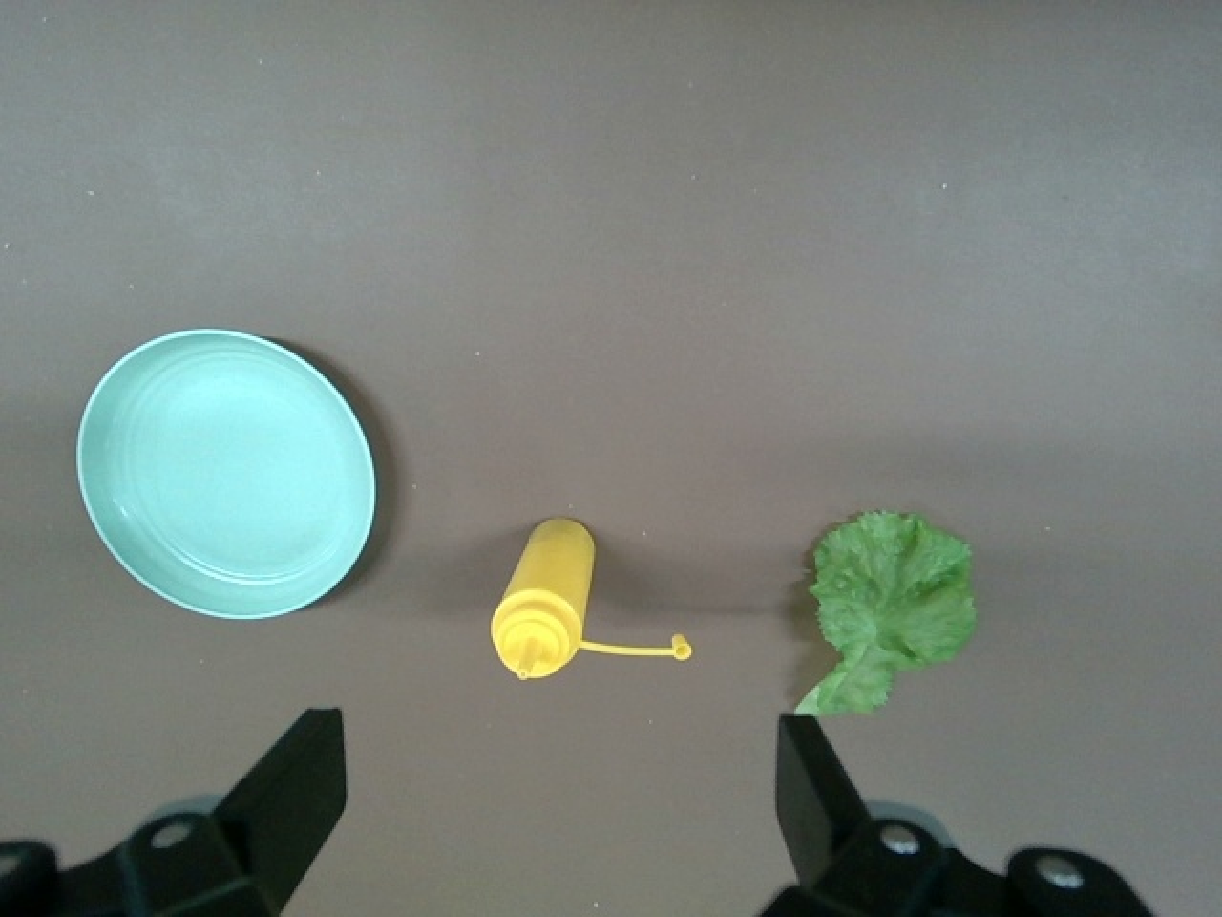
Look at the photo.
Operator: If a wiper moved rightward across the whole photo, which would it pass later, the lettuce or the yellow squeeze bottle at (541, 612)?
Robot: the lettuce
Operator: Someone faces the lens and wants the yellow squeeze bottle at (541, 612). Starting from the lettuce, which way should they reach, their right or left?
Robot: right
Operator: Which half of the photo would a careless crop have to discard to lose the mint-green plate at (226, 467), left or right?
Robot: left
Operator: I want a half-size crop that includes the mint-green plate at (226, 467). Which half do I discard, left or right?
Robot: right
